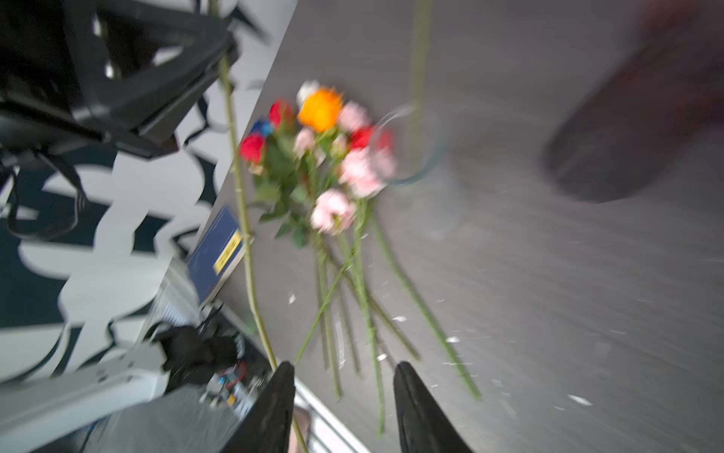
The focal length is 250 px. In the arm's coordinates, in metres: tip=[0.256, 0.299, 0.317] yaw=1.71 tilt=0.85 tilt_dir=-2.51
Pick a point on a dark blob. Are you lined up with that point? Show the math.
Dark blob: at (627, 137)
Going straight down, the gripper lands at: (342, 374)
Gap right in the picture ≈ 0.168 m
Gap up in the picture ≈ 0.143 m
Picture right, in the arm's axes = (cos(yaw), sin(yaw)) = (cos(1.71), sin(1.71)) = (-0.139, 0.990)
Picture up, in the arm's axes = (-sin(yaw), cos(yaw)) = (-0.990, -0.139)
Move = gap right × picture right + gap up × picture up = 0.168 × (-0.139, 0.990) + 0.143 × (-0.990, -0.139) = (-0.165, 0.146) m
Goal = tip + move = (0.256, 0.299) + (-0.165, 0.146) = (0.091, 0.445) m
Length of the move = √((-0.165)² + 0.146²) = 0.220 m
Lined up (within 0.02 m)? 0.220 ≥ 0.02, so no
